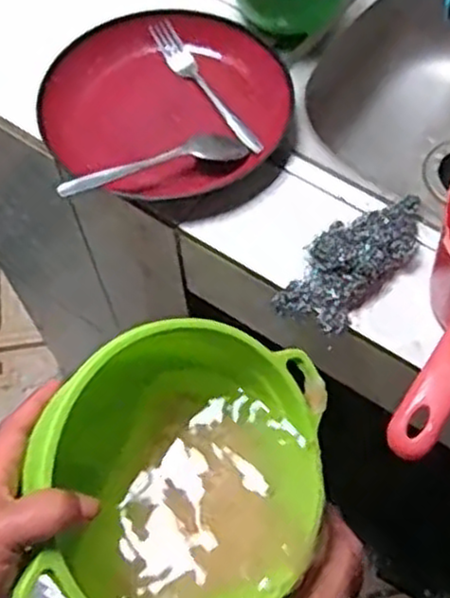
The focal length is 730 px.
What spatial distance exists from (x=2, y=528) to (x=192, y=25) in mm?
513

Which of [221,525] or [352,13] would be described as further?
[352,13]

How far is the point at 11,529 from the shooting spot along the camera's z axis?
1.310ft

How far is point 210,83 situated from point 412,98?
270 millimetres

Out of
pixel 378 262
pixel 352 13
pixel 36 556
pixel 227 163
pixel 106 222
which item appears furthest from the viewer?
pixel 106 222

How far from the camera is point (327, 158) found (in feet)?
2.204

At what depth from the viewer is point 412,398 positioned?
427mm

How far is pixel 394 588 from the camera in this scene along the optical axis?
134.1 cm

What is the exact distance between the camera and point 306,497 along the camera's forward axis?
52.2 centimetres

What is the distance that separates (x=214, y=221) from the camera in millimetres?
646

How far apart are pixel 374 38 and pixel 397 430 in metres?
0.579

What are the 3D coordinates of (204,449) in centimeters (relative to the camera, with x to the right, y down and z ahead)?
(-1.4, 11.2, 54.7)

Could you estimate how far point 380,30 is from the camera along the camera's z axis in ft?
2.783

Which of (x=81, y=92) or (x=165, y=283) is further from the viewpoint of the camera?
(x=165, y=283)

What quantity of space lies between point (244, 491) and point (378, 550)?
0.954 metres

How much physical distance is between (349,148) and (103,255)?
31.7 centimetres

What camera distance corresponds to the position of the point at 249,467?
538mm

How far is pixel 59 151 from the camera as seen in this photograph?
2.141 feet

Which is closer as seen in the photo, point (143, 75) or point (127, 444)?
point (127, 444)

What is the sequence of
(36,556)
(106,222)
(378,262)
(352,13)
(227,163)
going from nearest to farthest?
(36,556)
(378,262)
(227,163)
(352,13)
(106,222)

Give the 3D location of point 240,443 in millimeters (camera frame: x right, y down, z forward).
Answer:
(12, 107, 545)

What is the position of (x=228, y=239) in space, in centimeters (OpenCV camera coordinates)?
(0.5, -5.2, 64.4)

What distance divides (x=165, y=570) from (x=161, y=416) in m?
0.108
